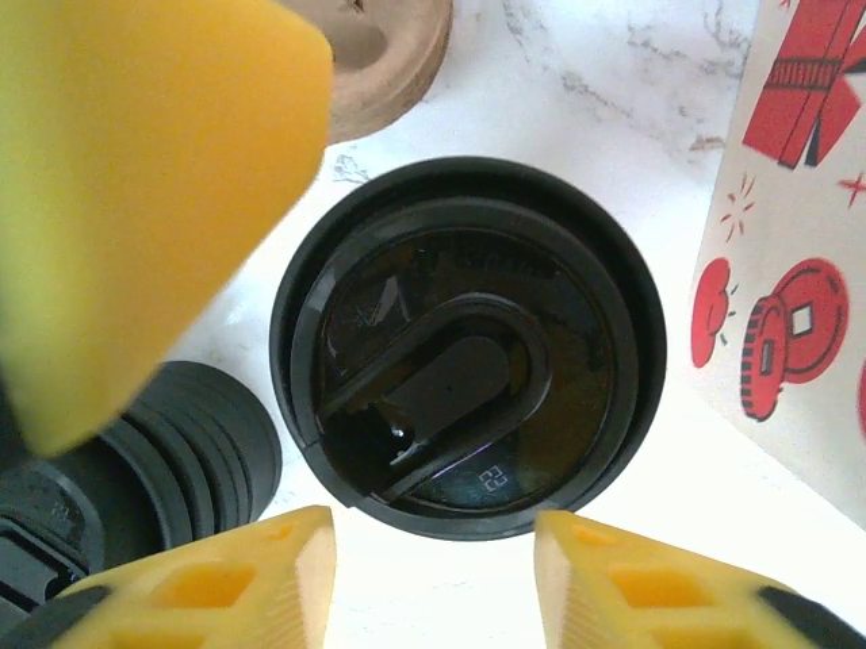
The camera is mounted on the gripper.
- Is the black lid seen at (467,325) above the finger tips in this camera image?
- yes
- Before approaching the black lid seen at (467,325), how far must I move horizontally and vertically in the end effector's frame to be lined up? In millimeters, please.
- 6 millimeters right and 29 millimeters up
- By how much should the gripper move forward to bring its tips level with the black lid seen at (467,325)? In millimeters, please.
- 26 millimeters
